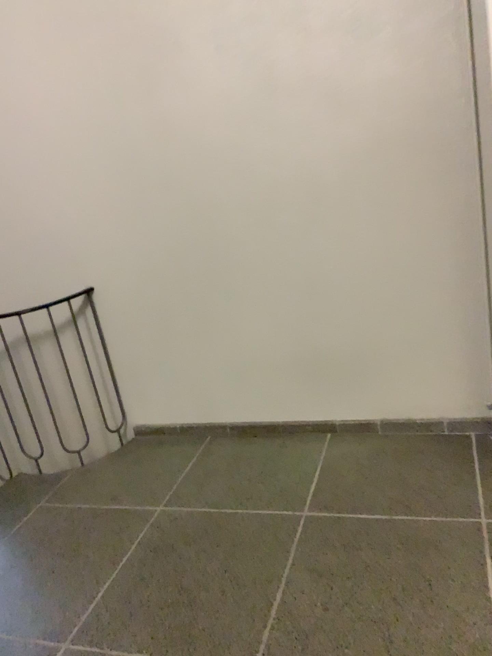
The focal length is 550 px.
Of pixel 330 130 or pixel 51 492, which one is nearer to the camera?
pixel 330 130

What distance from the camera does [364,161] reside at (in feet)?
7.68

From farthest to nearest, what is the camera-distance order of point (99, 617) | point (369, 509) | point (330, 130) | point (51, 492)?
point (51, 492) → point (330, 130) → point (369, 509) → point (99, 617)

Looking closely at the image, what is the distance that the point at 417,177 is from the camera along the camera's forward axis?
2.29m

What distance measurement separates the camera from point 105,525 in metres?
2.43

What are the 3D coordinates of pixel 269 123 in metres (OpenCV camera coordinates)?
(0.11, -0.87, 2.41)

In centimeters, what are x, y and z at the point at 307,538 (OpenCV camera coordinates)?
(24, 83, 210)

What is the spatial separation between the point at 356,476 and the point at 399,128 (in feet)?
4.88

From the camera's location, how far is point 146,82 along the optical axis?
99.3 inches

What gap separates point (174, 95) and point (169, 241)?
68 cm

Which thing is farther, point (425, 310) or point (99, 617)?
point (425, 310)

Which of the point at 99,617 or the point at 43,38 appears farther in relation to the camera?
the point at 43,38

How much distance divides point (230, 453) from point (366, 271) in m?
1.14

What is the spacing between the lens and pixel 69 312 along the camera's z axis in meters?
3.06

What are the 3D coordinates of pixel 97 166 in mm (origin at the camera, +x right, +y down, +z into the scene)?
(-737, -772, 2748)

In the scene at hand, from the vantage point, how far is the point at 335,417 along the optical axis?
2.80 m

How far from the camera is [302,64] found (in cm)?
229

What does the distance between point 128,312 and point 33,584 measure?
138 centimetres

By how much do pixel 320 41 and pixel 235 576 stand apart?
211cm

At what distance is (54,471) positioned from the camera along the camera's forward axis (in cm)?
324

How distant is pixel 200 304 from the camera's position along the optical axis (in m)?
2.84

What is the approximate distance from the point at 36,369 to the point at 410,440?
77.9 inches

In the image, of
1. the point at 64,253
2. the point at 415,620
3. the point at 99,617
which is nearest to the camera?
the point at 415,620
